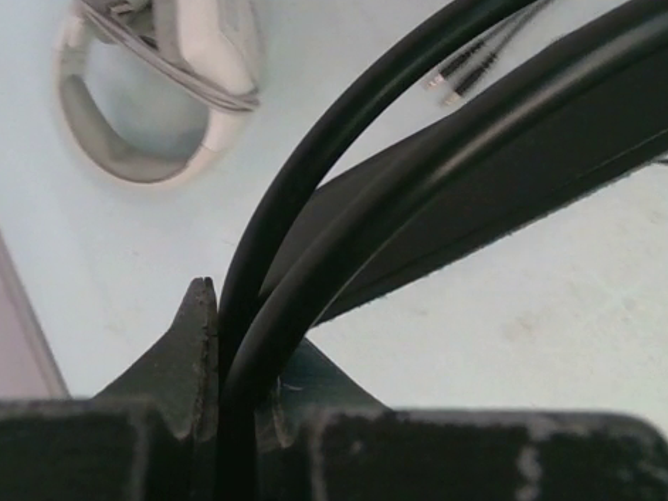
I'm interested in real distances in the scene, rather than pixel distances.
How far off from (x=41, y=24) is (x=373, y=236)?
601 millimetres

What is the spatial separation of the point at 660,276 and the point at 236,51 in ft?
0.990

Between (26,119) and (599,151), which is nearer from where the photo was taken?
(599,151)

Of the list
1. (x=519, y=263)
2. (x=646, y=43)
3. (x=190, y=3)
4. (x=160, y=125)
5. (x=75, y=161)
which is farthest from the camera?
(x=75, y=161)

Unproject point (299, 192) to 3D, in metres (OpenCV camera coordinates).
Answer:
(-0.006, -0.009, 0.098)

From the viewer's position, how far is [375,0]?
441 mm

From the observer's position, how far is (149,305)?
1.731ft

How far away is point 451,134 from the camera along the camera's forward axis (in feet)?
0.234

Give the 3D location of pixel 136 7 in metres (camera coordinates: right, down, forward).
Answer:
(-0.137, -0.169, 0.401)

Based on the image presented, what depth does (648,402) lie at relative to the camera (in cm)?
40.1

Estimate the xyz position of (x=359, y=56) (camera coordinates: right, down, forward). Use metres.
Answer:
(0.018, -0.143, 0.447)

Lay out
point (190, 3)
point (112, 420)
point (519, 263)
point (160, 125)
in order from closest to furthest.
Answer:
1. point (112, 420)
2. point (190, 3)
3. point (519, 263)
4. point (160, 125)

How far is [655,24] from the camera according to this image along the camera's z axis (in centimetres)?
6.9

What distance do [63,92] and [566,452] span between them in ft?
1.717

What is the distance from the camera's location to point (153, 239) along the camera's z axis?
1.711 feet

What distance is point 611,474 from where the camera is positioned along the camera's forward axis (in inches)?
1.38

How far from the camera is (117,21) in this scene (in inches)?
16.01

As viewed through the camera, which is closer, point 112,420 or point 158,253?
point 112,420

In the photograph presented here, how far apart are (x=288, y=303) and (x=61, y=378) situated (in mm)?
576

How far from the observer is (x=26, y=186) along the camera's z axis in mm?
573

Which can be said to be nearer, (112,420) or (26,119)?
(112,420)

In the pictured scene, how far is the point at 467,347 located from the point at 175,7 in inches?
11.89

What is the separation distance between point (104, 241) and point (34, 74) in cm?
18.7
